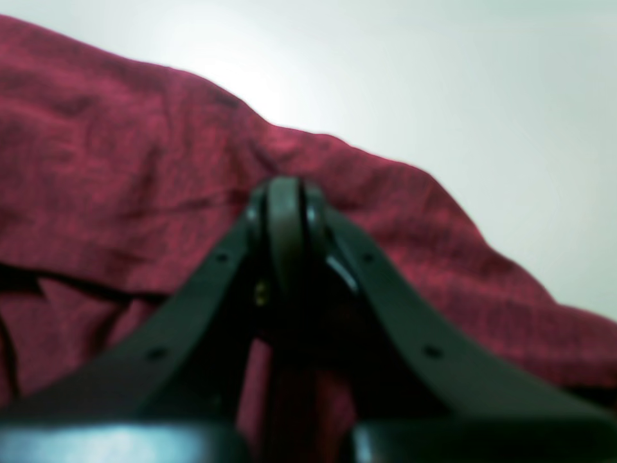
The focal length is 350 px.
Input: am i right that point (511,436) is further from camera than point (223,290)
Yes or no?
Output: no
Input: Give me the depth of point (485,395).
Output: 5.0 cm
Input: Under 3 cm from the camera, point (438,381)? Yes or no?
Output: no
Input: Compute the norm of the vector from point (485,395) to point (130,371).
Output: 5.3 cm
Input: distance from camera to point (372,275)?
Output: 8.1 cm
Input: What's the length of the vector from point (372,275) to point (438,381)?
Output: 3.1 cm
